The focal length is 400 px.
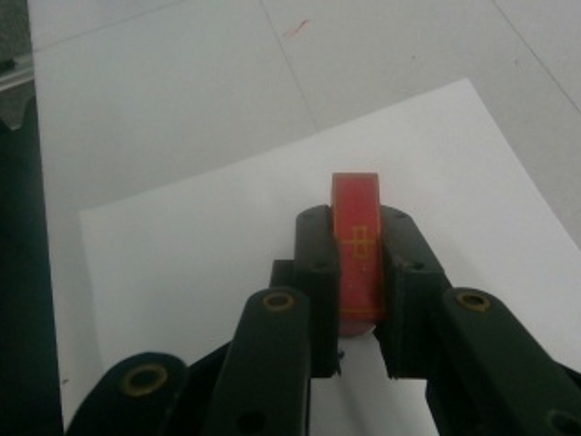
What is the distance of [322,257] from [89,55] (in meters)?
0.161

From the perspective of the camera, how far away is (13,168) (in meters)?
0.170

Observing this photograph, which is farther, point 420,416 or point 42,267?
point 42,267

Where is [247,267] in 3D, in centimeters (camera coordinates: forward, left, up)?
(13.0, 1.4, -1.6)

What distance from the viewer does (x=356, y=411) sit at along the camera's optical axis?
110mm

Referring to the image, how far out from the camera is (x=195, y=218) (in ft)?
0.456

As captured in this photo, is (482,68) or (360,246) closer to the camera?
(360,246)

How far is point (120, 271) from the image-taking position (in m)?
0.135

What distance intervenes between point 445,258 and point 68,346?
0.125 meters

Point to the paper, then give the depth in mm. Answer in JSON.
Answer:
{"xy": [231, 226], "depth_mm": 136}

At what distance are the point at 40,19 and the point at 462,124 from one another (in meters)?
0.199

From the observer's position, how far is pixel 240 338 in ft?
0.204

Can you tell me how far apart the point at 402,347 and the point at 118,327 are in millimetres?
93

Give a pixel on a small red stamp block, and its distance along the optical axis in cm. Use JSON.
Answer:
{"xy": [358, 193], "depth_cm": 9.5}

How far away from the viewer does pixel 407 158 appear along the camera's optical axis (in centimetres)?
13.7

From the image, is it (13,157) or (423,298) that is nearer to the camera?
(423,298)

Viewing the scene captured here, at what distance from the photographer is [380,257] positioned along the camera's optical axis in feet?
0.289

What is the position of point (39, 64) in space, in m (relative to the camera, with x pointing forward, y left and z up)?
(0.183, 0.113, 0.069)

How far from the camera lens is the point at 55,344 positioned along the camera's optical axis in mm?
135
